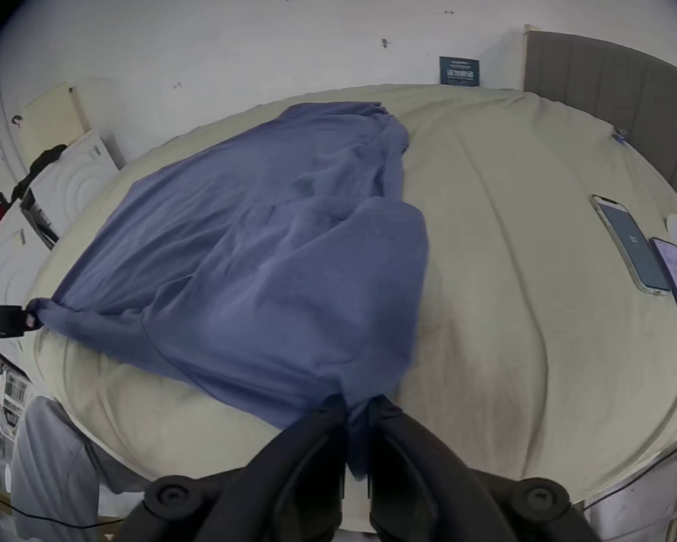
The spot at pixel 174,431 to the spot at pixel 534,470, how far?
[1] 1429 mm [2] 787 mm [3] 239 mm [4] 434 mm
[3]
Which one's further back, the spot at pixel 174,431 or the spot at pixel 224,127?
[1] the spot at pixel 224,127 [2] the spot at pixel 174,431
[1]
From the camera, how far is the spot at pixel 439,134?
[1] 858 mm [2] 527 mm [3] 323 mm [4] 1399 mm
[3]
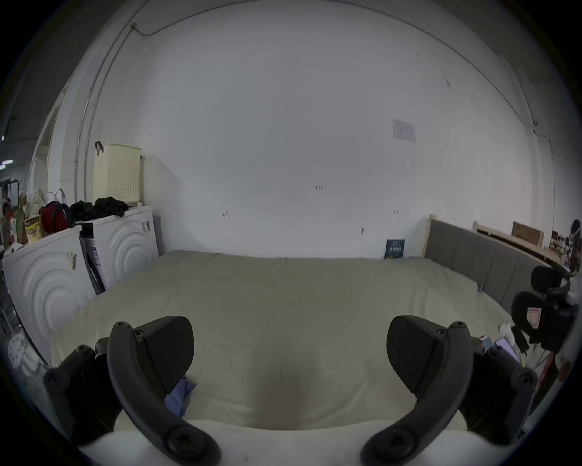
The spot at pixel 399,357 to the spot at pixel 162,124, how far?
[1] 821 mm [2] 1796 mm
[2]
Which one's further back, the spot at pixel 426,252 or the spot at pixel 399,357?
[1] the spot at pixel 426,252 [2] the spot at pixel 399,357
[1]
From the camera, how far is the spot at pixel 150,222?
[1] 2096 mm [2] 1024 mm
[2]
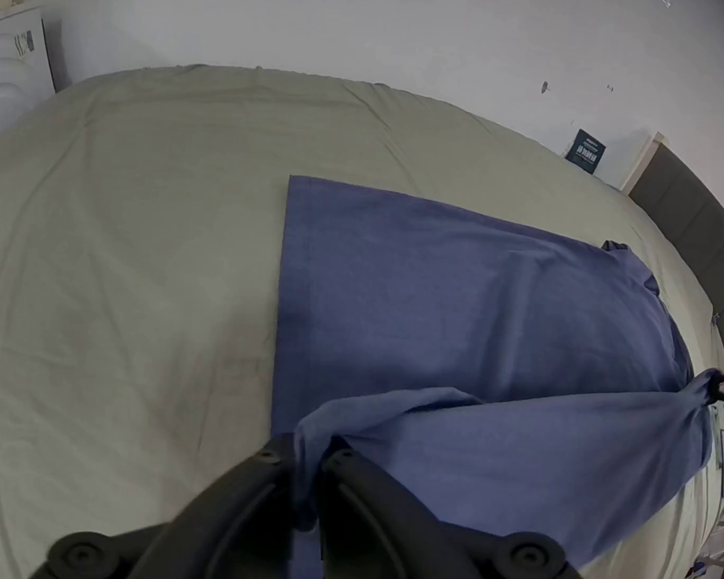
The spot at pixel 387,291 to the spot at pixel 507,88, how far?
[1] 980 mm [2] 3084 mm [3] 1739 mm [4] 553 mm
[1]
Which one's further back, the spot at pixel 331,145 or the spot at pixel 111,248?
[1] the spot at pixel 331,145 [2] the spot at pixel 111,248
[1]
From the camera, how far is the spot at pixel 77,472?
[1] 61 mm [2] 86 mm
[2]
